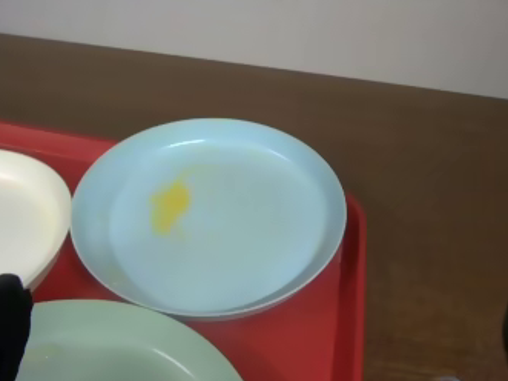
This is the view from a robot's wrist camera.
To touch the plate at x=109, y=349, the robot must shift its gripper 8.3 cm left, 15.1 cm down and 11.8 cm forward.
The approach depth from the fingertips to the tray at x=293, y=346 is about 13.0 cm.
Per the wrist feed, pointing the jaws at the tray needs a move down.
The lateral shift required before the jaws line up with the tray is 1.6 cm right.
